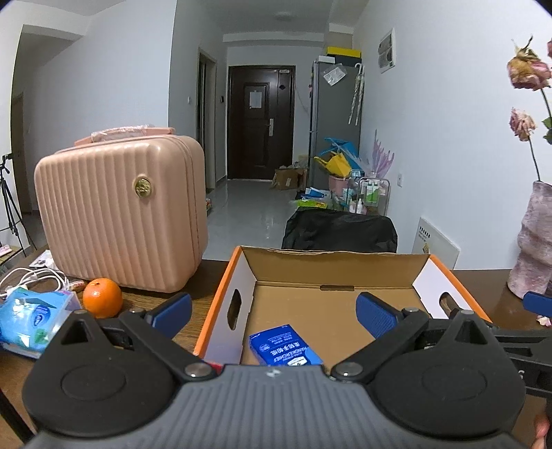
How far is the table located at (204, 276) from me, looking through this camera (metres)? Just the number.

0.435

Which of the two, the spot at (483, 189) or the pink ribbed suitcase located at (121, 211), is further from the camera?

spot at (483, 189)

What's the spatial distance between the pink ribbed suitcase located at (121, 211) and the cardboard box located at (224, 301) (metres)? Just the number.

0.189

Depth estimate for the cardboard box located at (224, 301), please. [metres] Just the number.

0.282

